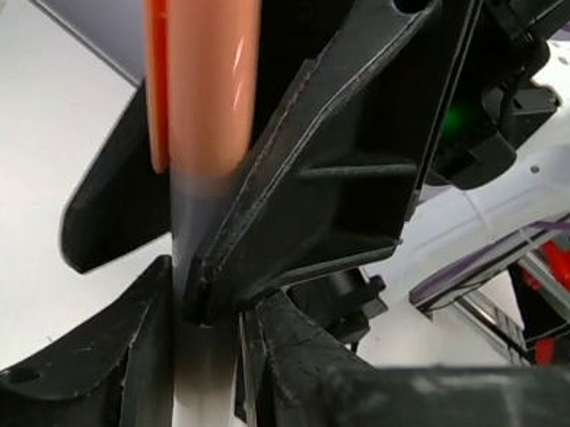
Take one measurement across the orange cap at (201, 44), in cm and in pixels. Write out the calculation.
Actual size ≈ 2.2 cm
Endpoints: (146, 44), (257, 44)
Apparent size = 257 − 146 = 111 px
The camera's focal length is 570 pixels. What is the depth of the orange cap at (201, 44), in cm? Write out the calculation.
Depth = focal length × actual size ÷ apparent size = 570 × 2.2 ÷ 111 = 11.3 cm
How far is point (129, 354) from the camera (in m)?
0.09
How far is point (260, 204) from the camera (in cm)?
10.7
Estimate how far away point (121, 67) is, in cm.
73.0
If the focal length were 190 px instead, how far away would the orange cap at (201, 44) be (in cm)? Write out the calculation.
Depth = focal length × actual size ÷ apparent size = 190 × 2.2 ÷ 111 = 3.8 cm
